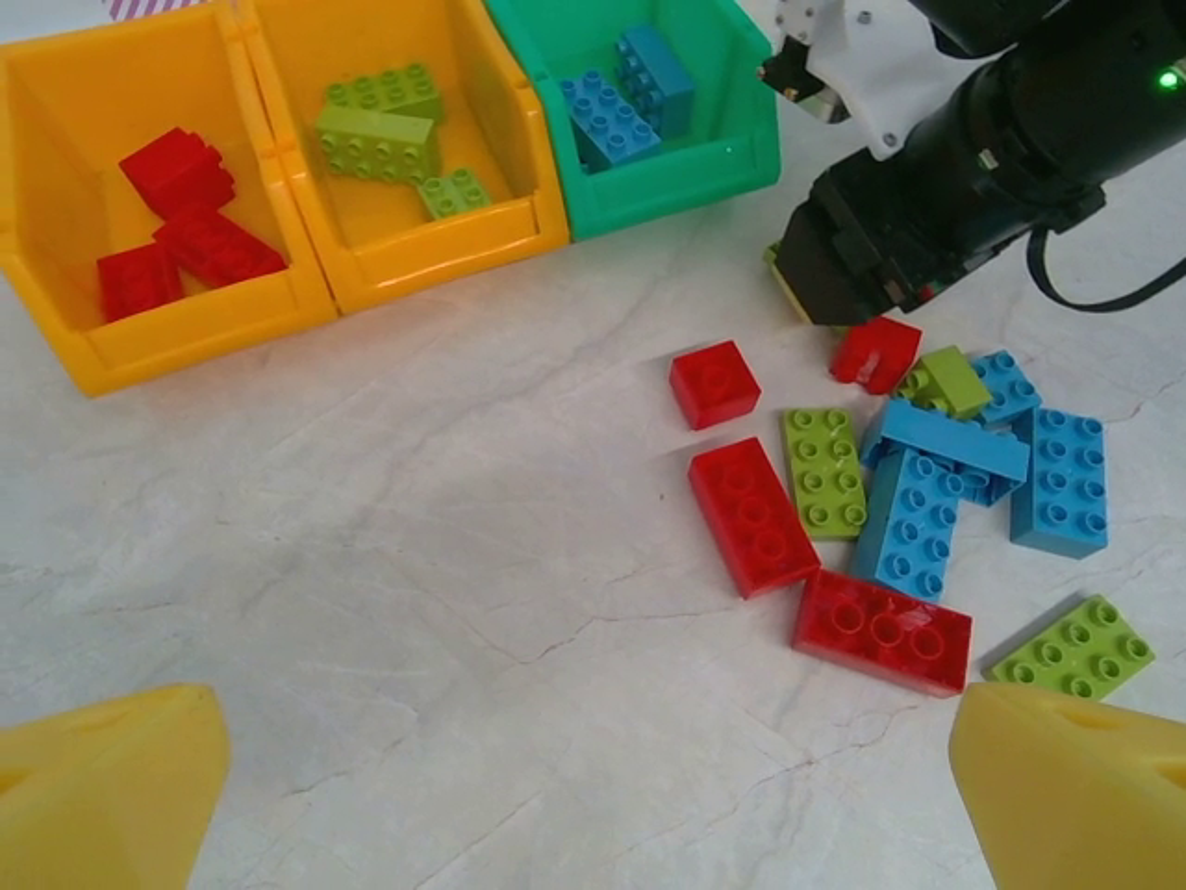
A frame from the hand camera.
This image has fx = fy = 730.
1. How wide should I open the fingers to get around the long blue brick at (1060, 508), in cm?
Approx. 3 cm.
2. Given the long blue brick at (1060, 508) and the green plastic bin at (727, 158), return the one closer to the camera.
The long blue brick.
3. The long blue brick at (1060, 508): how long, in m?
Approx. 0.07 m.
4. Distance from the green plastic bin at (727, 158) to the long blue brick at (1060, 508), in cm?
Approx. 23 cm.
